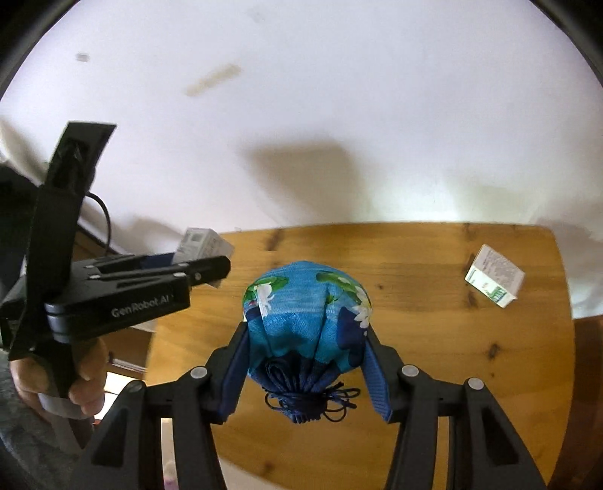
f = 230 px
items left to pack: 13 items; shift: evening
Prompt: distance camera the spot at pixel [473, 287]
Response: The depth is 20.7cm.

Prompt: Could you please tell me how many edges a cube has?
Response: Twelve edges

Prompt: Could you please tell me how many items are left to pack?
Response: 13 items

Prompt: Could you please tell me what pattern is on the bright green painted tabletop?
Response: It isn't green; it's plain brown wood.

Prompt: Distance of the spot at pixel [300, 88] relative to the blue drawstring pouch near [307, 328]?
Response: It's about 19.7cm.

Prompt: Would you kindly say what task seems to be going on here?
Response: Someone seems to be using hand-held grippers to handle a blue pouch and small boxes, perhaps to pack them.

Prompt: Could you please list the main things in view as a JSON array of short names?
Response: ["blue floral drawstring pouch", "two small whitish boxes", "wooden table", "black grippers", "hand", "white wall"]

